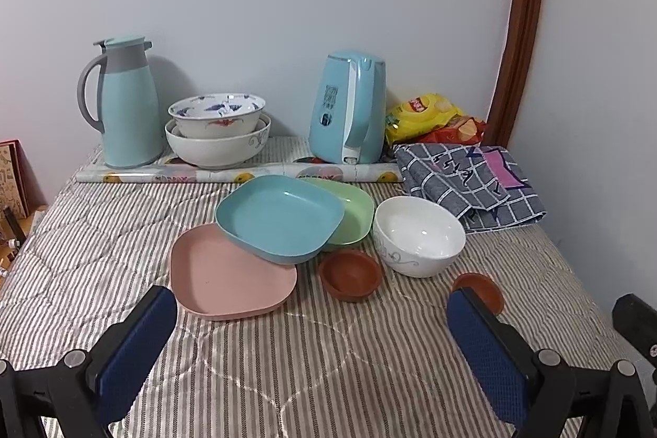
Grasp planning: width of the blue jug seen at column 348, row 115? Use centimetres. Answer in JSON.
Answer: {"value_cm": 13.0}
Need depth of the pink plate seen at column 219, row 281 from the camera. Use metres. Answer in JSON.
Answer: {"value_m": 0.360}
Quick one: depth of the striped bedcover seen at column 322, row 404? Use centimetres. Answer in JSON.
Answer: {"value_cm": 25.4}
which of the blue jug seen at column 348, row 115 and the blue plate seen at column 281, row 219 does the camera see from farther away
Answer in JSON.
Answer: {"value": "blue jug"}
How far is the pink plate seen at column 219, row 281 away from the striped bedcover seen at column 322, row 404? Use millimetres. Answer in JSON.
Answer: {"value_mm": 184}
